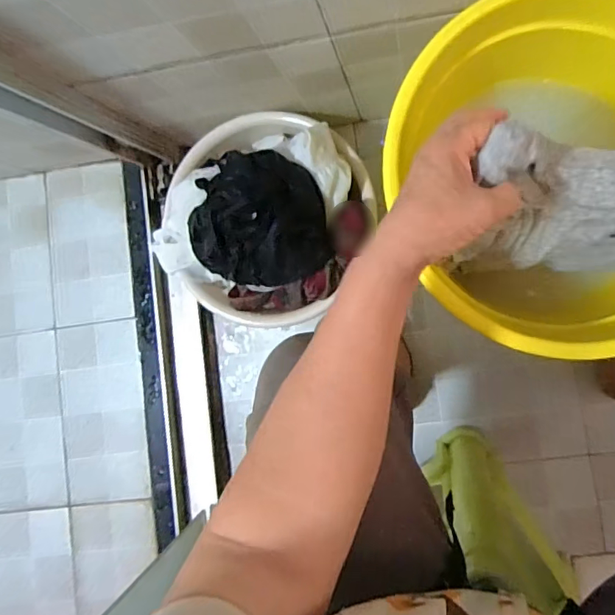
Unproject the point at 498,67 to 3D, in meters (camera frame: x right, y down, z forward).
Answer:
(0.246, -0.310, 0.531)

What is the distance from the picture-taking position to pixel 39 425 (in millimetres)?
946

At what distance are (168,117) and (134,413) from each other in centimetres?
49.3

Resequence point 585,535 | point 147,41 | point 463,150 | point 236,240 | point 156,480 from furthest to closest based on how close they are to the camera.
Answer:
point 156,480 > point 585,535 > point 236,240 > point 147,41 > point 463,150

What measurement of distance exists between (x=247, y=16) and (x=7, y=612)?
1029 mm

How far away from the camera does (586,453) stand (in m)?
0.72

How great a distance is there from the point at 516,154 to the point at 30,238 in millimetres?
918

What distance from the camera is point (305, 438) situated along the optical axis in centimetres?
29.0

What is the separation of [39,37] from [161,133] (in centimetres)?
24.5

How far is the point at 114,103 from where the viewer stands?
631 millimetres

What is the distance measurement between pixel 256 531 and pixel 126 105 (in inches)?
22.79

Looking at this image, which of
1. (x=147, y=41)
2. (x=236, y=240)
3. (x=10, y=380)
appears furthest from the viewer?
(x=10, y=380)

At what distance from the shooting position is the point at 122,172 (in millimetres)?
858

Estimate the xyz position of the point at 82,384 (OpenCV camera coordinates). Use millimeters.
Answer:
(-380, 122, 895)

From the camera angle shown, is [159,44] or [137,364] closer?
[159,44]

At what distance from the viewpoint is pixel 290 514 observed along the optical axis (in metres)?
0.28

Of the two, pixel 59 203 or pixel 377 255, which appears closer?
pixel 377 255

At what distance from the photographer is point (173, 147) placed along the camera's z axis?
2.495 feet

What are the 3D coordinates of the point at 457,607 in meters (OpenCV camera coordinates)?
(0.095, 0.180, 0.302)

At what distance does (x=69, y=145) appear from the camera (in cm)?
88.0

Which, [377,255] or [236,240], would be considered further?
[236,240]

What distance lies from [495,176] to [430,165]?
51mm

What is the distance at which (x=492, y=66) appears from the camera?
1.723 ft
